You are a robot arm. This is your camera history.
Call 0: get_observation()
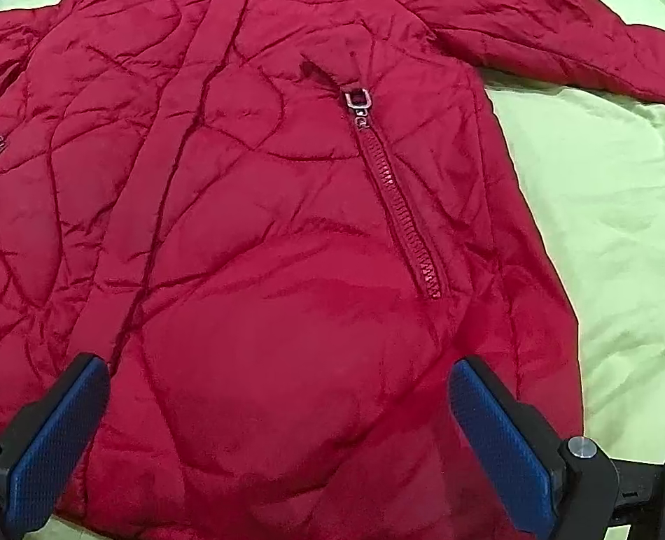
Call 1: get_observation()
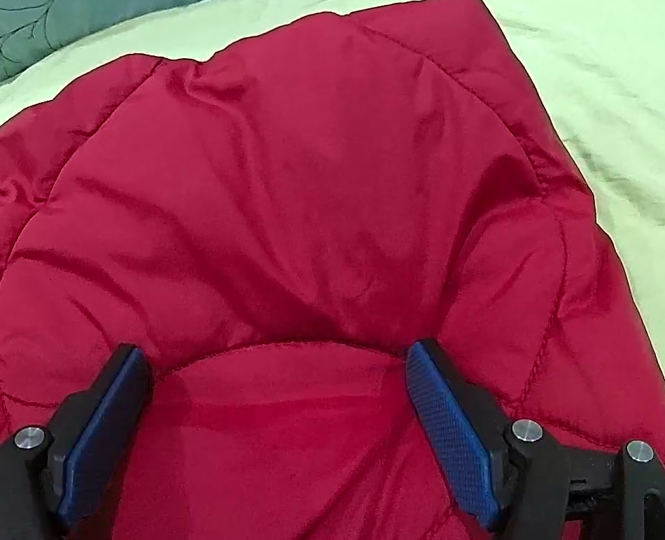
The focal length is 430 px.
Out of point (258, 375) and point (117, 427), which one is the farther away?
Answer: point (258, 375)
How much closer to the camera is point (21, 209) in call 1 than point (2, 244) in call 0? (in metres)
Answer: 0.091 m
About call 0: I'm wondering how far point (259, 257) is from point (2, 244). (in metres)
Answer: 0.192 m
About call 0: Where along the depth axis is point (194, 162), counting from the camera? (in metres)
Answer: 0.265 m
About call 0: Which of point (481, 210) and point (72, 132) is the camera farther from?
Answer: point (72, 132)
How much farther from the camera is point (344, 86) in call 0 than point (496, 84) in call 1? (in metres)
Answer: 0.168 m
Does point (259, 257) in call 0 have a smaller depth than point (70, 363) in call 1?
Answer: nope
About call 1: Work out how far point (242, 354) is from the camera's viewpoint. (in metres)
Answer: 0.118 m
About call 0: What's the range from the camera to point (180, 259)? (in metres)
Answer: 0.230 m
